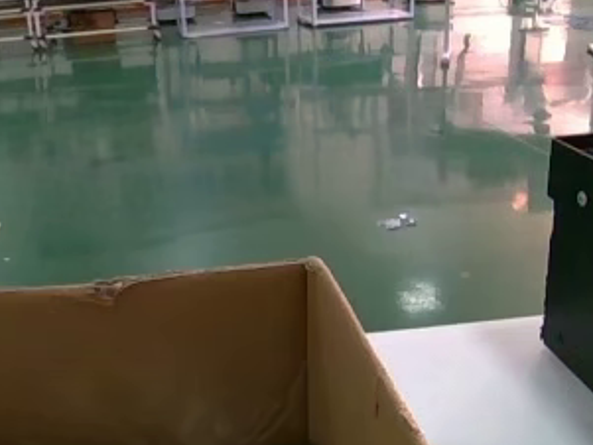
ok so point (367, 36) and point (393, 71), which one is further away from the camera in this shot
Options: point (367, 36) | point (393, 71)
Answer: point (367, 36)
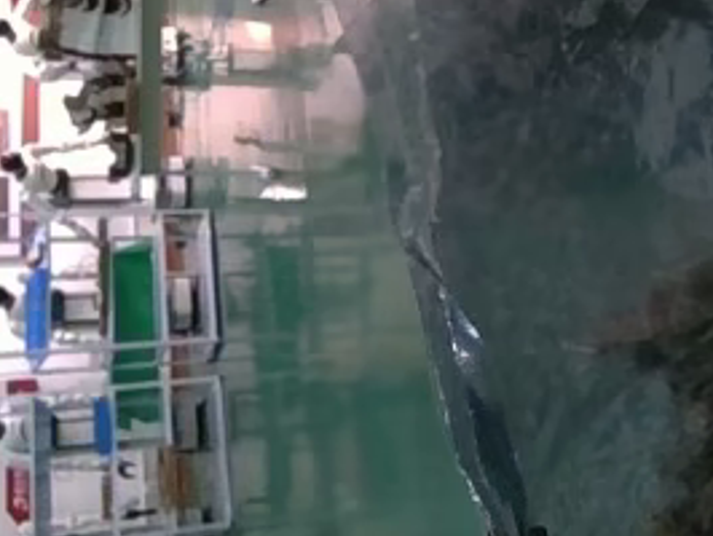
ok so point (400, 400) and point (221, 148), which one is further away from the camera in this shot
Options: point (221, 148) | point (400, 400)
Answer: point (221, 148)
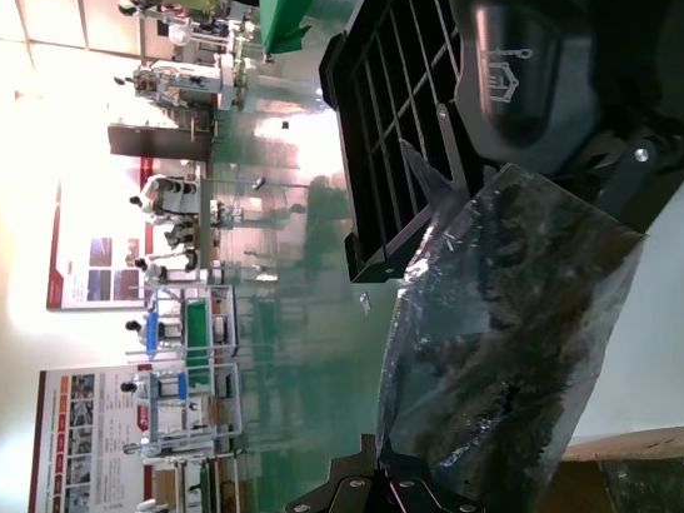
ok so point (53, 432) and point (520, 310), which one is further away from the camera in this shot
Options: point (53, 432) | point (520, 310)
Answer: point (53, 432)
